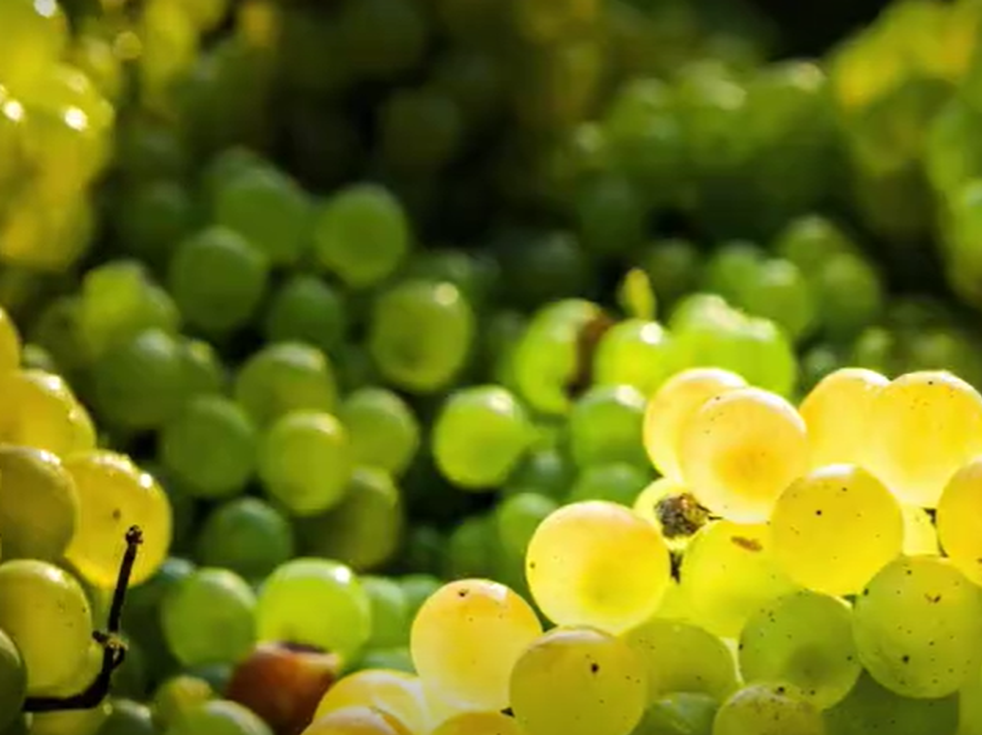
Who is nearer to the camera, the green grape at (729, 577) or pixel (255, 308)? the green grape at (729, 577)
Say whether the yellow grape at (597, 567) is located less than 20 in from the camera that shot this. yes
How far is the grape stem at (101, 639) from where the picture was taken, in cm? 26.9 cm
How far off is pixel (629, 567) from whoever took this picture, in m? 0.271 m
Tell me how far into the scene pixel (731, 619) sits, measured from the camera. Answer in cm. 27.4 cm
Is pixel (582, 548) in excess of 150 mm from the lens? yes
